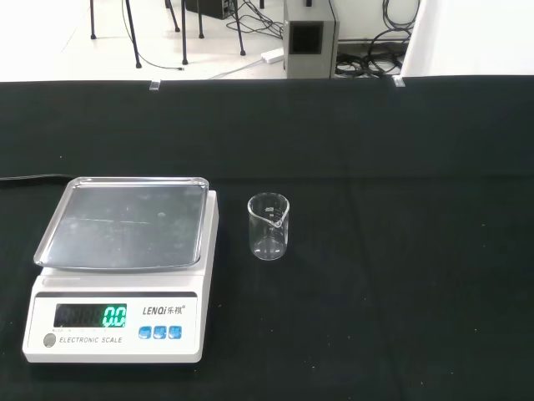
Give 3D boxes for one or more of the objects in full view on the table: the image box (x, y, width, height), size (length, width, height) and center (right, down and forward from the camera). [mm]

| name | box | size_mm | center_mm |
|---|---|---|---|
| white electronic scale | [23, 178, 196, 185] | [231, 190, 76] | [-160, 78, 613] |
| clear glass beaker | [248, 193, 42, 68] | [56, 51, 76] | [2, 35, 666] |

